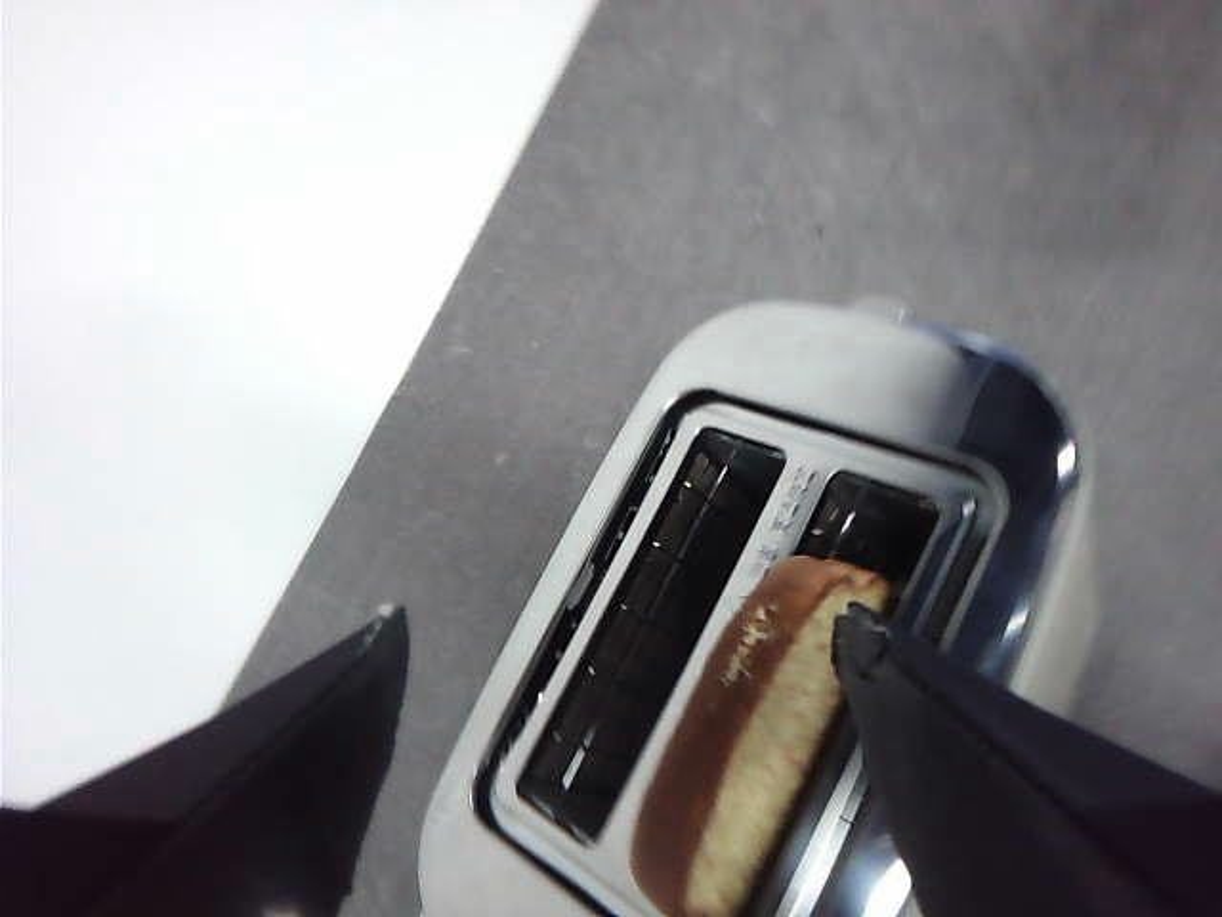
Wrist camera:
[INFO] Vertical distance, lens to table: 43.7 cm.
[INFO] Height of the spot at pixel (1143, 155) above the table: 0.0 cm.
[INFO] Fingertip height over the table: 32.0 cm.
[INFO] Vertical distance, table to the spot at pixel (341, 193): 11.6 cm.
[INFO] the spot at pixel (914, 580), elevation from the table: 17.8 cm.
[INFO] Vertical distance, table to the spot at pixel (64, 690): 11.4 cm.
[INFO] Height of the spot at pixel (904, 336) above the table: 17.9 cm.
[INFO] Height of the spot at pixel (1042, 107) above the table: 0.0 cm.
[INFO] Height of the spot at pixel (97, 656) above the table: 10.5 cm.
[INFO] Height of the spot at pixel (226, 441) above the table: 9.8 cm.
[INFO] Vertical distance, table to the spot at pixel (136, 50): 25.9 cm.
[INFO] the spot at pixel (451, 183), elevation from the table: 4.4 cm.
